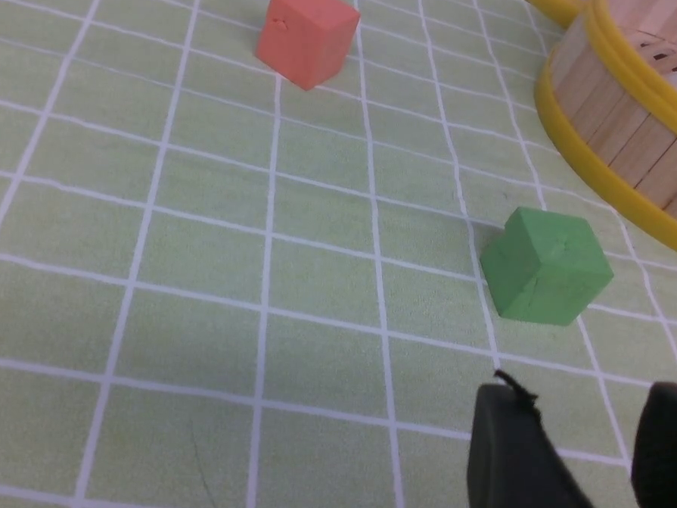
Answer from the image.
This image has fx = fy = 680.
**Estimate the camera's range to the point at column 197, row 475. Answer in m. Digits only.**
0.202

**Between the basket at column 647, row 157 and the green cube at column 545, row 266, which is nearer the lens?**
green cube

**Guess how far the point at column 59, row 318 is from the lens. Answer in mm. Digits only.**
222

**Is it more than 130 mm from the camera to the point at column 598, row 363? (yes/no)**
Yes.

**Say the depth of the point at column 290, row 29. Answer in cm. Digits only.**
34.5

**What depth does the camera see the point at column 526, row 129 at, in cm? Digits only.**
41.6

